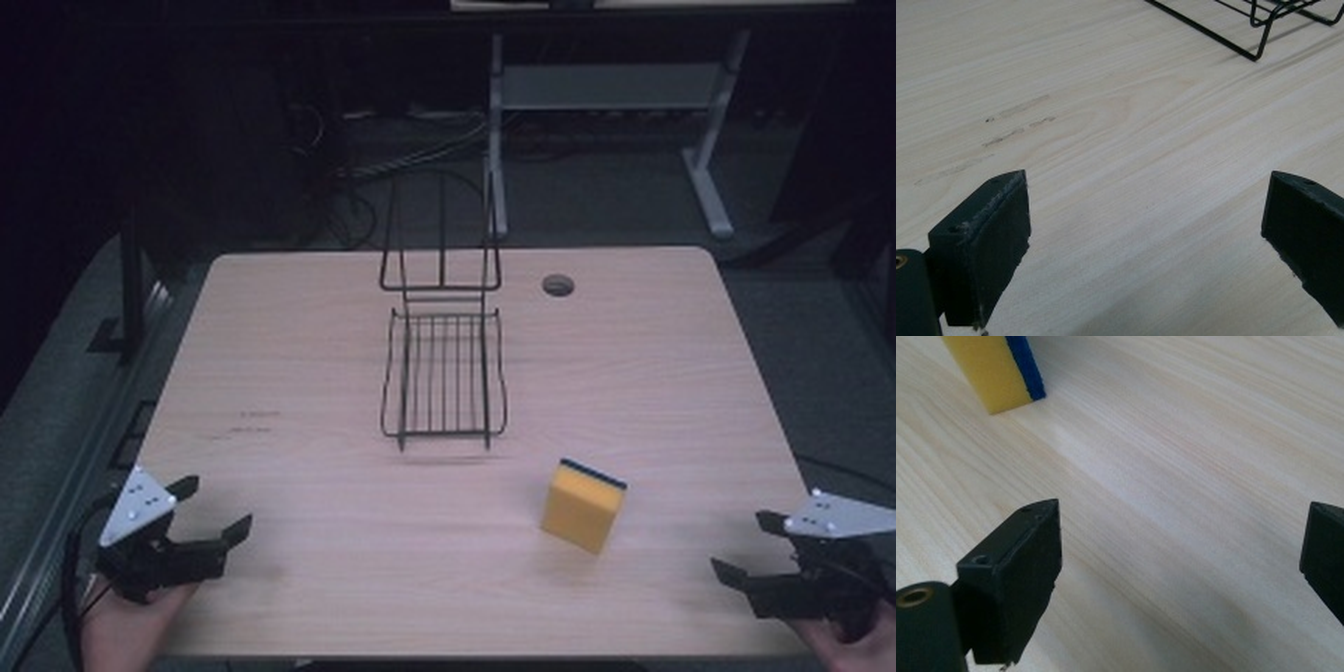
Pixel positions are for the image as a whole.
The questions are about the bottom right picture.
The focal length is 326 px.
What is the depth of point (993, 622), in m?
0.065
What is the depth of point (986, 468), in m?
0.163
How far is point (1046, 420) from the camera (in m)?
0.178
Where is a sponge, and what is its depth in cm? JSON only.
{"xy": [990, 358], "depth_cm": 15.4}
